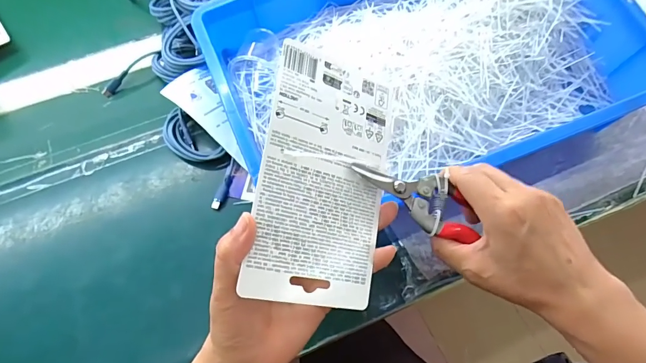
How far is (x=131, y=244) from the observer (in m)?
0.413

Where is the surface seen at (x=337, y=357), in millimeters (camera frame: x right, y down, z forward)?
(21, 265, 581)

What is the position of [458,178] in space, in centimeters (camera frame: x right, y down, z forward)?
(10.3, -0.2, 29.3)

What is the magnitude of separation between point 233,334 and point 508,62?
38.2cm

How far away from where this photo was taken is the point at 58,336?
0.381m

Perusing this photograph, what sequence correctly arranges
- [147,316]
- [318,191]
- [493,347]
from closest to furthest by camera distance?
1. [318,191]
2. [147,316]
3. [493,347]

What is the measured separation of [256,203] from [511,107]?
31.8 centimetres

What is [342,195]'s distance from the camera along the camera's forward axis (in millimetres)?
281

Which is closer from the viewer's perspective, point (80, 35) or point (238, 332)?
point (238, 332)

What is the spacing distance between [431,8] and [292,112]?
280 mm

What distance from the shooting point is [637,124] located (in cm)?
44.2

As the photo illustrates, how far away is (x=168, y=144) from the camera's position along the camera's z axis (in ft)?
1.469

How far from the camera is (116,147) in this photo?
46.2 cm

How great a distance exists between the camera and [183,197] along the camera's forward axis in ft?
1.419

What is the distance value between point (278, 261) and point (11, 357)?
0.322 m

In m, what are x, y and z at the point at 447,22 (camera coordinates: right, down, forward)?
(0.138, -0.176, 0.428)

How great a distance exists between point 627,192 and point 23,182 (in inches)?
26.26

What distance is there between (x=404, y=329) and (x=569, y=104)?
2.685 ft

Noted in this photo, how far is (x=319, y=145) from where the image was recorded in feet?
0.904

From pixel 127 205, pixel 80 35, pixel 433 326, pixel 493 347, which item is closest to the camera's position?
pixel 127 205

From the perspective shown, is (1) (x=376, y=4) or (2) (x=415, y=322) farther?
(2) (x=415, y=322)

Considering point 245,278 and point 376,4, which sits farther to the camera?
point 376,4

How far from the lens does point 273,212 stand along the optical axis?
0.252 metres
